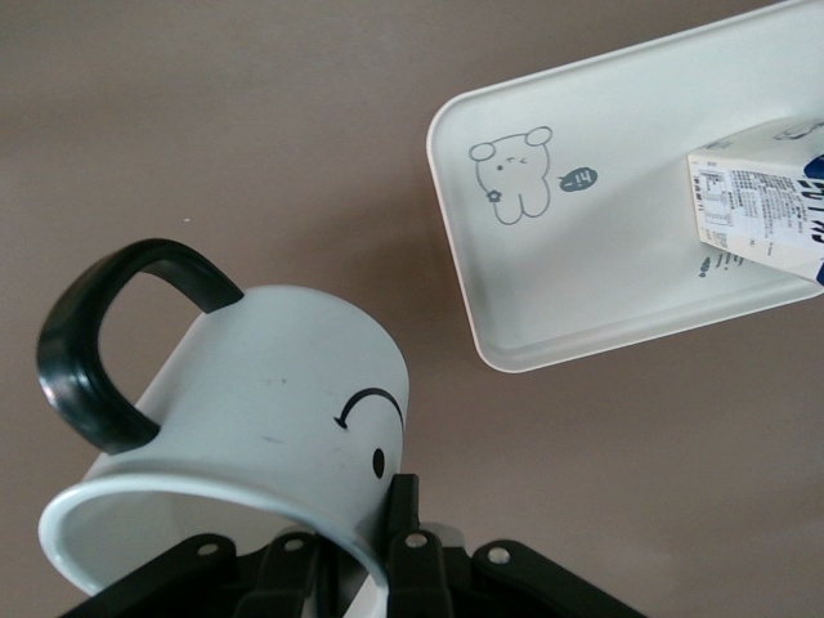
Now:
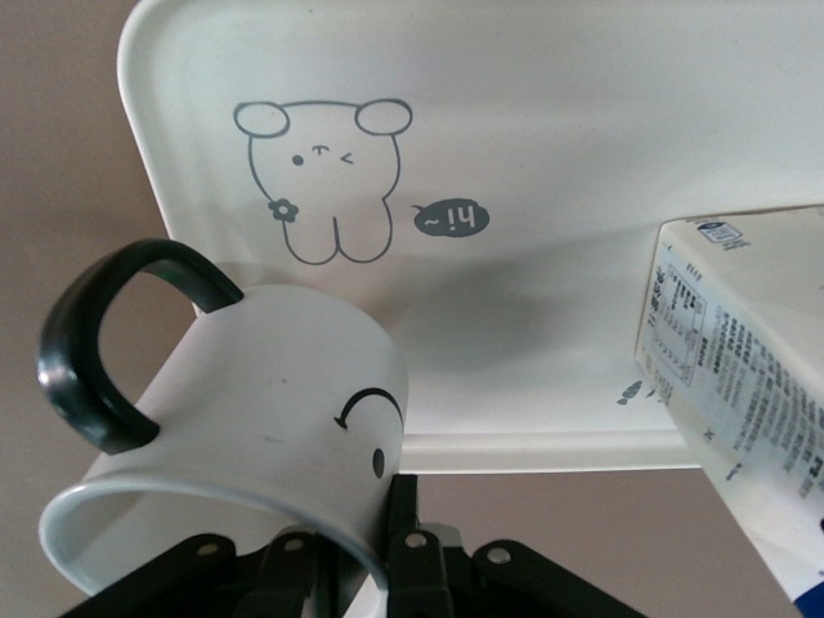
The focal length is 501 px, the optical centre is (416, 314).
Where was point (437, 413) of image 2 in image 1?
[590, 311]
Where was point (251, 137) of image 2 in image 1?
[477, 161]
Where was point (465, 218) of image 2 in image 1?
[585, 177]
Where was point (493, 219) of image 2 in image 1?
[599, 175]
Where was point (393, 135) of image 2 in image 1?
[543, 144]
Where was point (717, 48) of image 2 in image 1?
[684, 65]
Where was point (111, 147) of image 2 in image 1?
[409, 184]
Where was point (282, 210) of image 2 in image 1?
[493, 196]
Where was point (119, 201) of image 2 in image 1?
[411, 213]
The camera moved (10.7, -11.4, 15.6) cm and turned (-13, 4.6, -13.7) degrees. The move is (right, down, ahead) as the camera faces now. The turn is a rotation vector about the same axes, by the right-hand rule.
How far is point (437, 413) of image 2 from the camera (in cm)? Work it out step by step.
Same point in image 1: (590, 311)
Lens distortion: small
Corrected for the turn = (590, 311) rotated by (13, -4.6, 13.7) degrees = (558, 235)
Shift in y = 235 − 413 = -178 px
Pixels from centre = 235 − 314 = -79 px
Depth = (focal length × move down − pixels from centre × move ahead) ÷ shift = (501 × (-11.4) − (-79) × 15.6) ÷ (-178) = (-5711.4 − (-1232.4)) ÷ (-178) = -4479 ÷ (-178) = 25.2 cm
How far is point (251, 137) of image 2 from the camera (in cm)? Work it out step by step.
Same point in image 1: (477, 161)
Lens distortion: small
Corrected for the turn = (477, 161) rotated by (13, -4.6, 13.7) degrees = (493, 45)
Shift in x = 493 − 251 = 242 px
Pixels from centre = 493 − 416 = 77 px
Depth = (focal length × move right − pixels from centre × move ahead) ÷ shift = (501 × 10.7 − 77 × 15.6) ÷ 242 = (5360.7 − 1201.2) ÷ 242 = 4159.5 ÷ 242 = 17.2 cm
